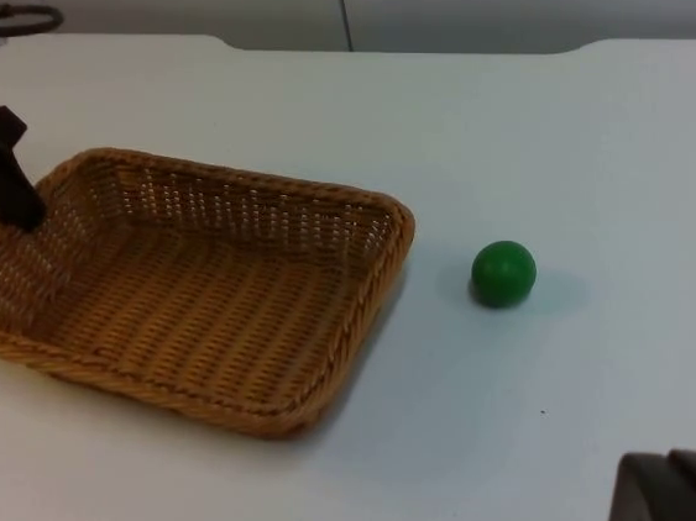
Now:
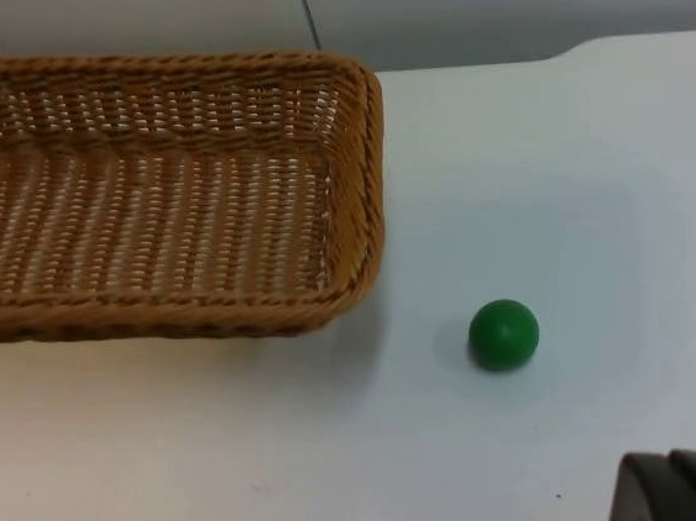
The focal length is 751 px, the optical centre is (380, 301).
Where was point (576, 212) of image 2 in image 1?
[578, 184]
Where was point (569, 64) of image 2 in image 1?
[579, 62]
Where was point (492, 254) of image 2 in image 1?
[498, 214]
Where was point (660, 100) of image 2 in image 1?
[660, 96]
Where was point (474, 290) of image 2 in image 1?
[479, 242]
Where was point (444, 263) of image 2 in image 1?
[453, 219]
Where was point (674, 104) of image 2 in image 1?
[672, 100]
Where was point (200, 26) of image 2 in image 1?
[239, 8]
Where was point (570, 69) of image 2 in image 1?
[580, 66]
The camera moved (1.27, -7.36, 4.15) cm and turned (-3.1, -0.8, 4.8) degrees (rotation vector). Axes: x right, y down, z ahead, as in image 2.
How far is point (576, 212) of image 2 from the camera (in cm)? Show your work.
Same point in image 1: (578, 184)
Lens distortion: small
Corrected for the turn = (578, 184) rotated by (3.1, 0.8, -4.8) degrees = (579, 125)
Disparity in y = 125 - 212 = -87 px
Pixels from centre = 125 - 301 = -176 px
Depth = (focal length * move down - pixels from centre * move ahead) / disparity = (751 * (-7.36) - (-176) * 4.15) / (-87) = (-5527.36 - (-730.4)) / (-87) = -4796.96 / (-87) = 55.1 cm
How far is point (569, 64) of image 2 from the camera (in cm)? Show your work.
Same point in image 1: (579, 62)
Lens distortion: small
Corrected for the turn = (579, 62) rotated by (3.1, 0.8, -4.8) degrees = (571, -1)
Disparity in y = -1 - 64 = -65 px
Pixels from centre = -1 - 301 = -302 px
Depth = (focal length * move down - pixels from centre * move ahead) / disparity = (751 * (-7.36) - (-302) * 4.15) / (-65) = (-5527.36 - (-1253.3)) / (-65) = -4274.06 / (-65) = 65.8 cm
